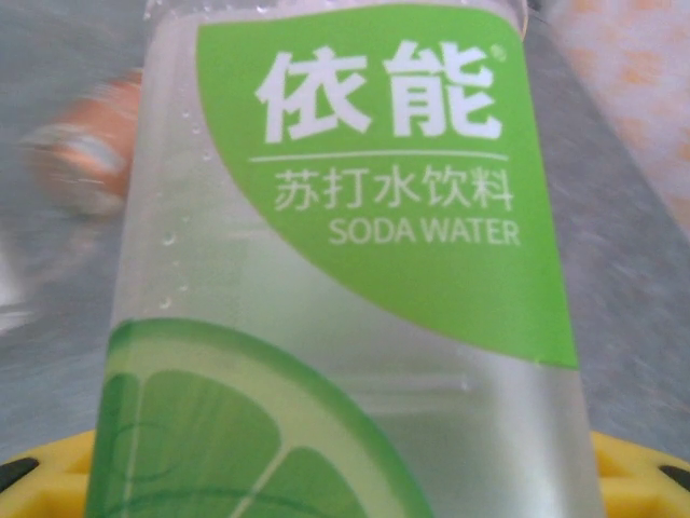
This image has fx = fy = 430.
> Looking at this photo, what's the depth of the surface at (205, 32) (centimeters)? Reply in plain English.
6.8 centimeters, roughly.
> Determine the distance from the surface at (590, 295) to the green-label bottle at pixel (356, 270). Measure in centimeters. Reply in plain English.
46.3 centimeters
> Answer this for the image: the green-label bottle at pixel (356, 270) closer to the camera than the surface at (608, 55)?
Yes
